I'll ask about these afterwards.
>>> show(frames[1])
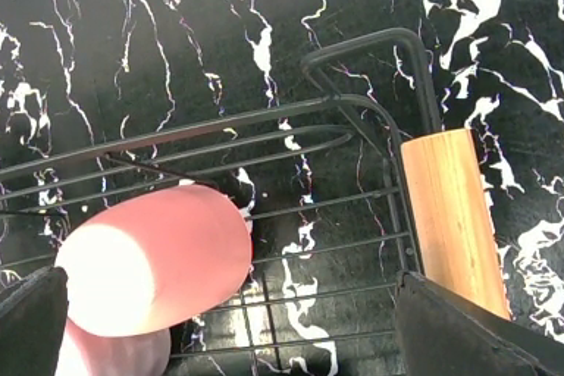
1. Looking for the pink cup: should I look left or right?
Left
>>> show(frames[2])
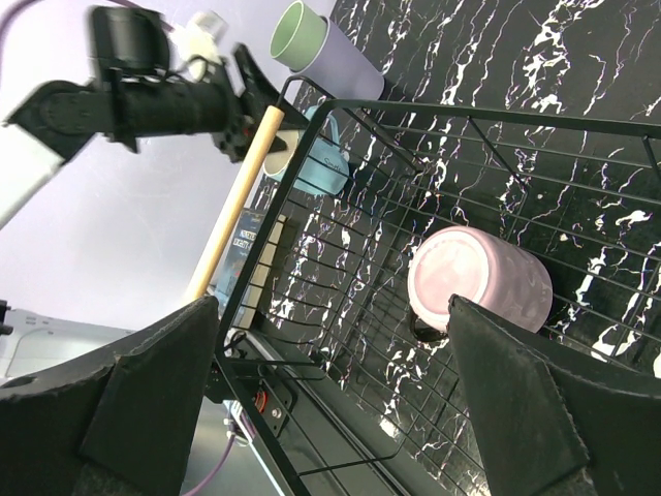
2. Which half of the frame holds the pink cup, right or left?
Right
